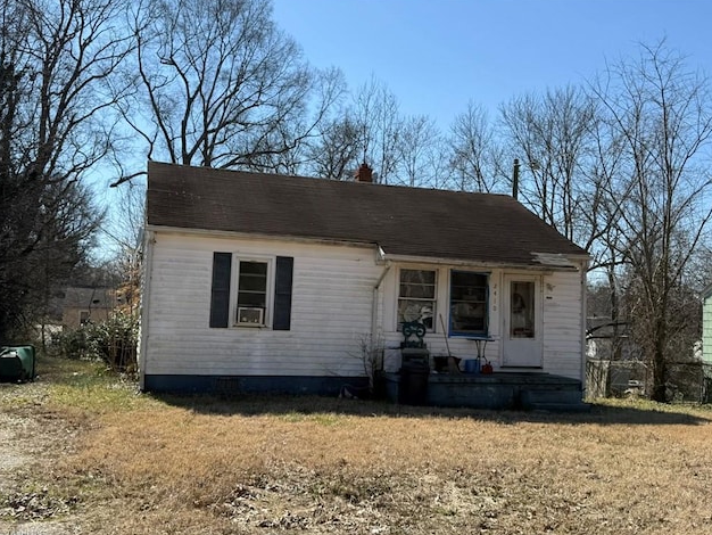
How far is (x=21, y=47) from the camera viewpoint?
862 inches

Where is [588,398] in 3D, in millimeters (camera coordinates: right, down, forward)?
(5408, 3053, 15223)

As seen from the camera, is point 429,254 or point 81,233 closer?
point 429,254

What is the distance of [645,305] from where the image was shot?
15.7 meters

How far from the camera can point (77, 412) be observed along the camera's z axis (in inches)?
375

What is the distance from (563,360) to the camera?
1350cm

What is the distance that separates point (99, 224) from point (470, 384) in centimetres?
2393

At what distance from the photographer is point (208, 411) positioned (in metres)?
9.86

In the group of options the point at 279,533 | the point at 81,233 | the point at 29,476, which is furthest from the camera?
the point at 81,233

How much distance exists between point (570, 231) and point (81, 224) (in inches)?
833

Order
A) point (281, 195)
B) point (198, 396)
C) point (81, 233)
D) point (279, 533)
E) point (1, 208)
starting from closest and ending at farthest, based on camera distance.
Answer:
point (279, 533) < point (198, 396) < point (281, 195) < point (1, 208) < point (81, 233)

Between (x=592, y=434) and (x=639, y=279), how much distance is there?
342 inches

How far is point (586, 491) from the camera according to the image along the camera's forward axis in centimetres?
594

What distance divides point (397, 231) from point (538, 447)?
6.40 m

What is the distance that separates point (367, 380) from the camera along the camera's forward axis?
41.3 feet

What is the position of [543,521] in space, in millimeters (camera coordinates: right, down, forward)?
(1464, 1988, 5124)

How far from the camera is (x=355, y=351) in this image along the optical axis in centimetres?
1255

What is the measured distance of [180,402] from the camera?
1067 cm

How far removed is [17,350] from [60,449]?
8.30 m

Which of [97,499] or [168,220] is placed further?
[168,220]

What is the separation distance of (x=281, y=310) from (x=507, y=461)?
6175mm

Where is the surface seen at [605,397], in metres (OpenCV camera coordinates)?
(6.17, 3.22, 16.18)

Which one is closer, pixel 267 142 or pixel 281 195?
pixel 281 195
